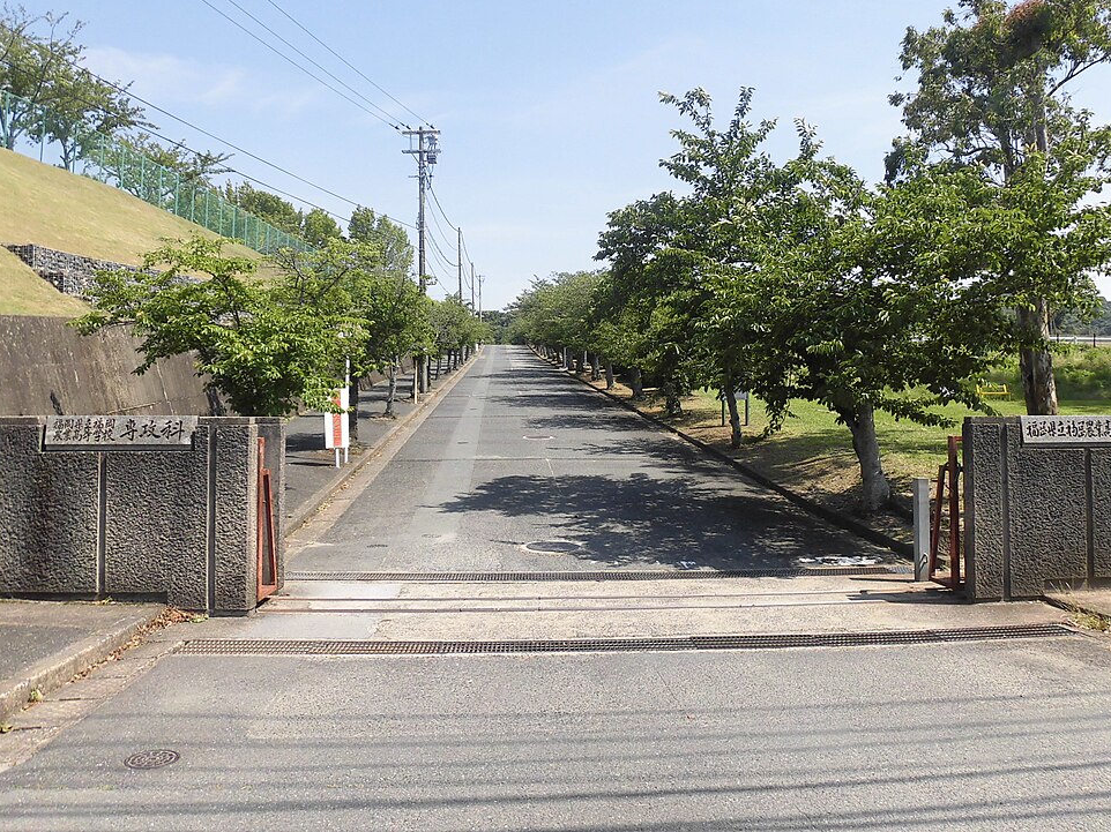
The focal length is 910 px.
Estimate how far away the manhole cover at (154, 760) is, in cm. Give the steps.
Endpoints: (123, 762), (179, 756)
True size ≈ 27.0 cm
Size in pixels = √((179 - 123)² + (762 - 756)²) = 56 px
Distance from the camera = focal length · true size / size in pixels = 910 · 27.0 / 56 = 438.8 cm
